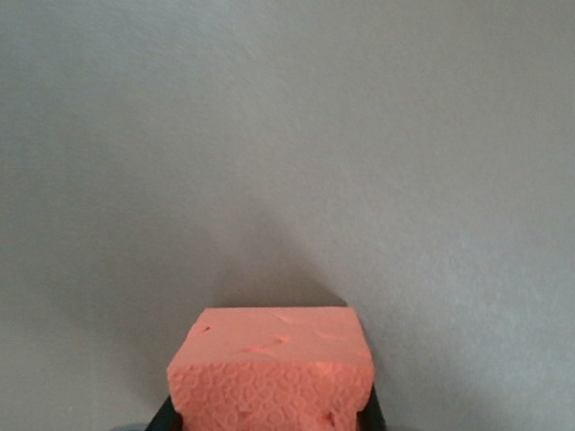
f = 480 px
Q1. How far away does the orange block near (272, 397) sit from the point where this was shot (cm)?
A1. 12.8

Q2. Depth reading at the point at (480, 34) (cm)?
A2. 18.3

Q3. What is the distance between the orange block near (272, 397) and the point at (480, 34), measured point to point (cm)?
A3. 15.3

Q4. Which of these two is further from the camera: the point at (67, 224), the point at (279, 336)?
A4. point at (67, 224)

